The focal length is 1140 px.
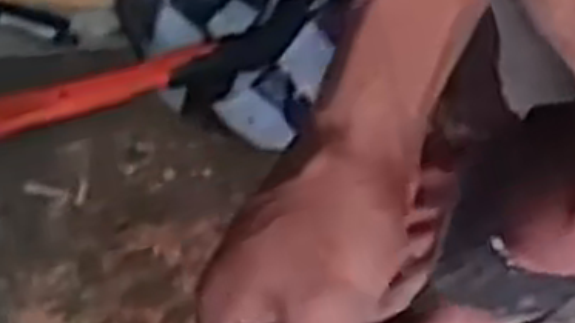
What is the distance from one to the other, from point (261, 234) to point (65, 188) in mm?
239

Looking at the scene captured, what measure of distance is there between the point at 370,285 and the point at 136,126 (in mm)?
264

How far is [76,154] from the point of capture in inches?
24.87

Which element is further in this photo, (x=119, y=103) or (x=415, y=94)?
(x=119, y=103)

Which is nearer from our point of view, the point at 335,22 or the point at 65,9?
the point at 335,22

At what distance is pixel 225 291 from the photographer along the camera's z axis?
41.7cm

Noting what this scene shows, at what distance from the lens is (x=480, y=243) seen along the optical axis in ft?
1.956

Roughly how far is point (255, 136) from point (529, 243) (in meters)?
0.161

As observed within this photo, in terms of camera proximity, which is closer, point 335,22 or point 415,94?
point 415,94

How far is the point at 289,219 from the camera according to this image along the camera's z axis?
1.352ft

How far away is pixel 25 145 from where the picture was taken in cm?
62.6

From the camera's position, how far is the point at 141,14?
25.36 inches

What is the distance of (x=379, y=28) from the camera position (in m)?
0.423

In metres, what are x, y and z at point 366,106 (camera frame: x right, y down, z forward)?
(0.029, -0.020, 0.426)

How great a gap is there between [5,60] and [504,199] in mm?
289

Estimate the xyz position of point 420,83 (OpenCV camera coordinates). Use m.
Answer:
(0.049, -0.029, 0.431)

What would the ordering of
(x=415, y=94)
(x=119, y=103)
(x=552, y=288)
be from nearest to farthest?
(x=415, y=94) → (x=552, y=288) → (x=119, y=103)

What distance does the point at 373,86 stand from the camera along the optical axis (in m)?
0.426

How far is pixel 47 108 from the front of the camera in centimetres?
62.5

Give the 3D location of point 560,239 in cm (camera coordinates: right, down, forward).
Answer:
(12.8, 3.7, 54.9)

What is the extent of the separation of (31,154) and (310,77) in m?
0.161

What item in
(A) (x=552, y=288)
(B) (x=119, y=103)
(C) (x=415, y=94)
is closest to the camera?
(C) (x=415, y=94)

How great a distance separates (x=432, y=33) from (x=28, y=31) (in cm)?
30.2
